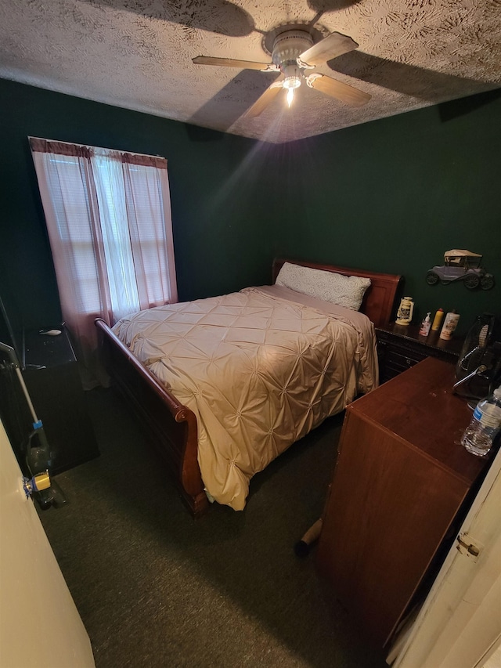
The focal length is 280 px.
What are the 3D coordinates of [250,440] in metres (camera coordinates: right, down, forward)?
(0.00, 0.63, 1.63)

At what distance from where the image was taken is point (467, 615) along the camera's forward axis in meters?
0.64

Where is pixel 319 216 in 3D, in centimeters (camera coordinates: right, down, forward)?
(81, -137, 323)

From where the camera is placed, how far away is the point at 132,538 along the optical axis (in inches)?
59.3

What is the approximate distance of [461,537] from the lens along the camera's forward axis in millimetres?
653

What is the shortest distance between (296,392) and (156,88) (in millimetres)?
2419

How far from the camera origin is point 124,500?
5.62 feet

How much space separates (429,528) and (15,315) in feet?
9.92

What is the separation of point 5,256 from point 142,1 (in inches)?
77.6

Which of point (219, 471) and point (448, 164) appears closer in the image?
point (219, 471)

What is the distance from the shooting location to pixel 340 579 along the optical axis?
123cm

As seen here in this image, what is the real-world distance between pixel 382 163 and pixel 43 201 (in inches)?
116

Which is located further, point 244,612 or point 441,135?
point 441,135

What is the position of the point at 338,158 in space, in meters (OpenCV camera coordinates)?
(0.93, -1.84, 2.91)

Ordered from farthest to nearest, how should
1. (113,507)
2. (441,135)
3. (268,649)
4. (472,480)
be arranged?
(441,135) > (113,507) > (268,649) > (472,480)

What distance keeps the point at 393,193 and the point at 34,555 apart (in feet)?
10.6

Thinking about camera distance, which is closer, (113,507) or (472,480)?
(472,480)

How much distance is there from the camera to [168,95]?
2.14m

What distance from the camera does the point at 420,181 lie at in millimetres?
2389

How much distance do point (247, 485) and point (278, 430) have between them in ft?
1.20

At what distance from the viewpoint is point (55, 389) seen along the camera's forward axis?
176 cm

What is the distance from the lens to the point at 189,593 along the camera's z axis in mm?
1288

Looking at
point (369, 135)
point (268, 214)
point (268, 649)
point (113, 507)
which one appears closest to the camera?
point (268, 649)
